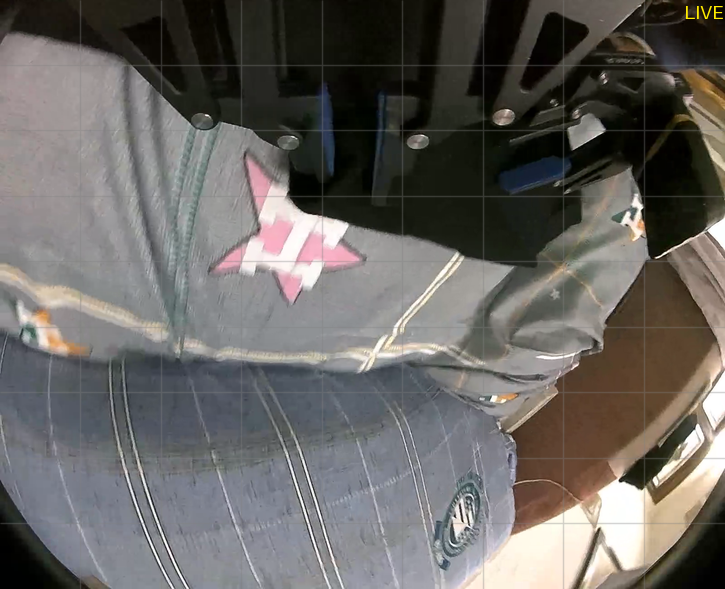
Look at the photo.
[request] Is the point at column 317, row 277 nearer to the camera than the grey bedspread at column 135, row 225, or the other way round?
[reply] grey bedspread at column 135, row 225
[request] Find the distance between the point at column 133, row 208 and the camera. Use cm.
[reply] 10.4
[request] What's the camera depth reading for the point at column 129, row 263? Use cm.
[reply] 12.1
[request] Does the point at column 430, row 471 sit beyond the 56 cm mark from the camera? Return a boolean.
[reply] False
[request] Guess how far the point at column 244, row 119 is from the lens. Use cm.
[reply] 6.7
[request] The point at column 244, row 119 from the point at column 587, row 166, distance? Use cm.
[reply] 21.6
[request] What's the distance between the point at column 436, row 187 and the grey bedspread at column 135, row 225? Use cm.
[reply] 16.8
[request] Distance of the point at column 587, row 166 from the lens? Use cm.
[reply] 14.4
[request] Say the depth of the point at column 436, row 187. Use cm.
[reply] 15.2
